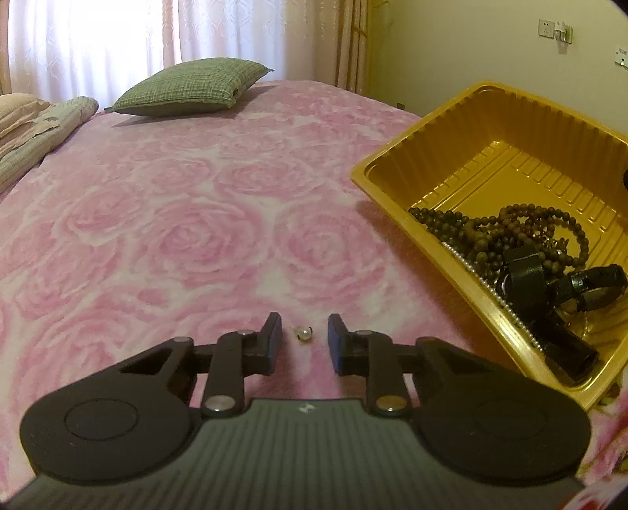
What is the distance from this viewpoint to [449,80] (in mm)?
1276

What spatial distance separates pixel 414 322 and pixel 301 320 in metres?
0.070

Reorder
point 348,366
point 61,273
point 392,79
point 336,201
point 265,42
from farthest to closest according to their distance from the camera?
point 392,79, point 265,42, point 336,201, point 61,273, point 348,366

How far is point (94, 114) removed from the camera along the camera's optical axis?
89.9 centimetres

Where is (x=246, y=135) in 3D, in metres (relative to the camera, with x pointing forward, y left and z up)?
(0.500, 0.109, 0.205)

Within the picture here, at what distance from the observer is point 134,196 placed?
307 millimetres

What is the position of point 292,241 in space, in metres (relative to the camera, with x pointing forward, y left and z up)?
(0.233, 0.012, 0.005)

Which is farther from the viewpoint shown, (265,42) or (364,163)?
(265,42)

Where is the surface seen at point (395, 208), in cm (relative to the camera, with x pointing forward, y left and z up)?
(20.9, -6.6, 2.9)

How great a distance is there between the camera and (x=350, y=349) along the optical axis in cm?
9.8

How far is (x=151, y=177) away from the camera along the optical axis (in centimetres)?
35.4

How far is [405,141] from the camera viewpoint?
252mm

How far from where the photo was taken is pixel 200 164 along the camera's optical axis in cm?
38.1

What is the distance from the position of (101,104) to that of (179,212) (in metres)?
1.690

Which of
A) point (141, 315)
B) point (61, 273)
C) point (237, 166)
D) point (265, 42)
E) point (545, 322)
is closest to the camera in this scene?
point (545, 322)

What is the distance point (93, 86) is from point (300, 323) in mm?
1891

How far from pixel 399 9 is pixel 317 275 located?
2.037 metres

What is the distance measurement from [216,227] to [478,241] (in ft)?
0.693

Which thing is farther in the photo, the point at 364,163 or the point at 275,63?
the point at 275,63

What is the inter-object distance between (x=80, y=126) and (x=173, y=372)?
1158 mm

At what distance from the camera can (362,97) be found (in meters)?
0.769

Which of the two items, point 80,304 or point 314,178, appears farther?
point 314,178

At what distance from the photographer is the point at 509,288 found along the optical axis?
144 millimetres
